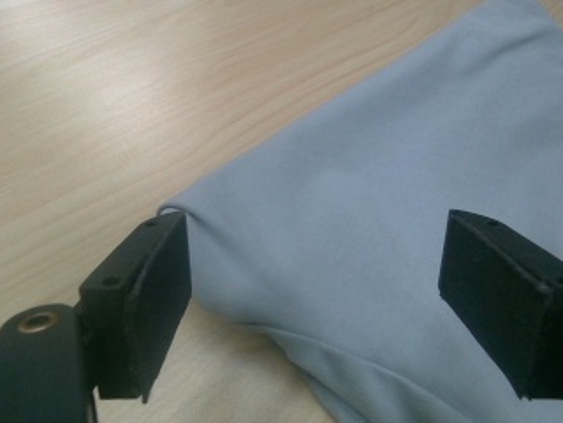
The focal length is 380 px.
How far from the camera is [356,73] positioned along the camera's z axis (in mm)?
280

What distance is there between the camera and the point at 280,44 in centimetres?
29.4

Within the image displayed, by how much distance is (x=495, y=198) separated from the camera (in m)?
0.214

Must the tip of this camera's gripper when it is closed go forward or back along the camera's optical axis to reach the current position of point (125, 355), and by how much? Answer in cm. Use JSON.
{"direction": "back", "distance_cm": 4.6}

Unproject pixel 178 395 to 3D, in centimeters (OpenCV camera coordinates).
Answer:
(-3.9, 6.9, 14.3)

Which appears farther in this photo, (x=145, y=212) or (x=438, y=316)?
(x=145, y=212)

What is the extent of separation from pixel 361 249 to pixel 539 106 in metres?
0.193

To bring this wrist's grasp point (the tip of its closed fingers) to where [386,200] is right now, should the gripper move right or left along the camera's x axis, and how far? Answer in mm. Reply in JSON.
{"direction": "right", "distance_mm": 47}

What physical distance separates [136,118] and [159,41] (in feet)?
0.289

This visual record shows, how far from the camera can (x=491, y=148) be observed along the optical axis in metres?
0.240

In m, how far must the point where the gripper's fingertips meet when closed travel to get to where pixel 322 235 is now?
0.071

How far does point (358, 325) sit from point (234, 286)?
0.053 meters

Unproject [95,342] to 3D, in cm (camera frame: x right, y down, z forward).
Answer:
(-3.3, 2.3, 6.7)

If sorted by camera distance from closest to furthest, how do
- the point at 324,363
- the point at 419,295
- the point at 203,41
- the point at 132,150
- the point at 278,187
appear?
the point at 324,363, the point at 419,295, the point at 278,187, the point at 132,150, the point at 203,41

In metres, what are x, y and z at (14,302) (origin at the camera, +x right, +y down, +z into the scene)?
(-0.111, 0.038, 0.157)

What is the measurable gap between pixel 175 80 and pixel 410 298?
201 mm

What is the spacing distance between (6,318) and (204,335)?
0.081 metres

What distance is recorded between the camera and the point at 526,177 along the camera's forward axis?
0.227 m

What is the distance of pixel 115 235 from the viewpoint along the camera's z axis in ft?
0.594

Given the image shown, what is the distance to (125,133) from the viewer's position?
0.730ft

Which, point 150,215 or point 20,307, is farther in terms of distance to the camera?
point 150,215

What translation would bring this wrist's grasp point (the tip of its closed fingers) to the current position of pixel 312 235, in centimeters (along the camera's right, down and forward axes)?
(0.6, 0.4, 6.8)

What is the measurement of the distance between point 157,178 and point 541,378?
183mm

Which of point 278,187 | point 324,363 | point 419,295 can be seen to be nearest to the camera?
point 324,363

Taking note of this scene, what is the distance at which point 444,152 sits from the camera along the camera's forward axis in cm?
23.3

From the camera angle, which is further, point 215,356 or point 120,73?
point 120,73

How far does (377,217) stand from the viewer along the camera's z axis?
0.197 meters
